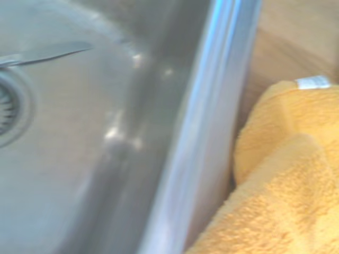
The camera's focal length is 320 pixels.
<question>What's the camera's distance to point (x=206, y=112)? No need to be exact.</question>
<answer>22 cm</answer>
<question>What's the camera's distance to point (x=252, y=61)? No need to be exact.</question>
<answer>27 cm</answer>
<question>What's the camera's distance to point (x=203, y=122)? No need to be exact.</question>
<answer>21 cm</answer>
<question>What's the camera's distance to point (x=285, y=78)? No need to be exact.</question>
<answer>28 cm</answer>
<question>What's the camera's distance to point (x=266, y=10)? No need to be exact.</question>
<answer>30 cm</answer>
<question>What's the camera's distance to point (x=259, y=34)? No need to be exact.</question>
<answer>29 cm</answer>
